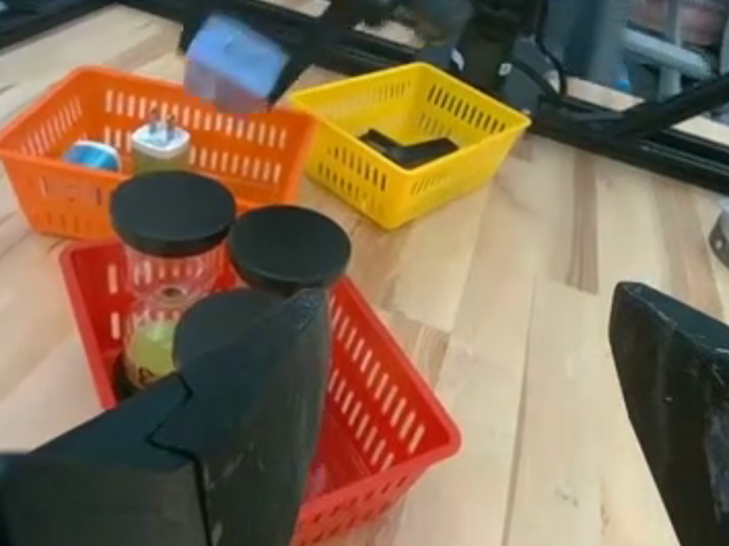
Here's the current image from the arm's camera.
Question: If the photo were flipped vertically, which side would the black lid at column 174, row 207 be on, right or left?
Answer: left

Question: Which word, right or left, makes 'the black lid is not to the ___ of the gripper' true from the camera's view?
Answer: right

